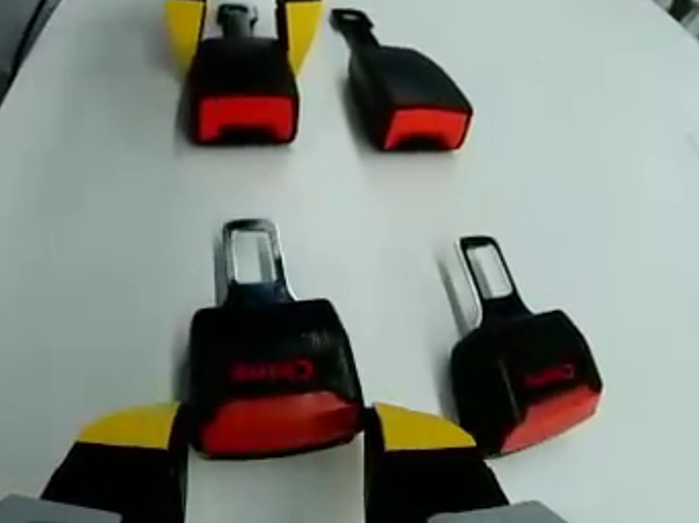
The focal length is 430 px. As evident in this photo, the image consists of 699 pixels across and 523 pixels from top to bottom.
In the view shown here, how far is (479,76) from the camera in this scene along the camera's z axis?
0.28 metres

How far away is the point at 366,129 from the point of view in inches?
8.76

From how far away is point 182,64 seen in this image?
0.20 metres

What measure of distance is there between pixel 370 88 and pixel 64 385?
0.19m

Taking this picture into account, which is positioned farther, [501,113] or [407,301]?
[501,113]

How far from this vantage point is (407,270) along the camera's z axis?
7.14 inches

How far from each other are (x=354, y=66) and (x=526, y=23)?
26.9 cm

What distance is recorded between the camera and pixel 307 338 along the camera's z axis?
123mm

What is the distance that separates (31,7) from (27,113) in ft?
0.53

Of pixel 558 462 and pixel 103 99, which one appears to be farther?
pixel 103 99

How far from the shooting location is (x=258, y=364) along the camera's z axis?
0.12m

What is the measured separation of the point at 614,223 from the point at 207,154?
0.24 m

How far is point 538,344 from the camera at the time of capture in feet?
0.46

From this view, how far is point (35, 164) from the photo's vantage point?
0.543ft

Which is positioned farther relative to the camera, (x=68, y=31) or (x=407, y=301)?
(x=68, y=31)

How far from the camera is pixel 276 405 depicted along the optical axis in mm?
109

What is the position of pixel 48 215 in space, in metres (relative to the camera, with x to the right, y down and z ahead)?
(-0.129, -0.017, 0.154)

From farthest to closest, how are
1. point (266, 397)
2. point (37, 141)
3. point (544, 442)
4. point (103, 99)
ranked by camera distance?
1. point (103, 99)
2. point (37, 141)
3. point (544, 442)
4. point (266, 397)

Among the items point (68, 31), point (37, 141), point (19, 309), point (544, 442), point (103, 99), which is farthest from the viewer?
point (68, 31)

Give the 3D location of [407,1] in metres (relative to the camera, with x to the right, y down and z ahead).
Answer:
(0.062, -0.227, 0.336)

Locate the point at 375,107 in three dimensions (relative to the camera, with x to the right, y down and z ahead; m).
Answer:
(0.014, -0.075, 0.205)

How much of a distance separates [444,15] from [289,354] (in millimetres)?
338

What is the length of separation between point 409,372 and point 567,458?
0.08 meters
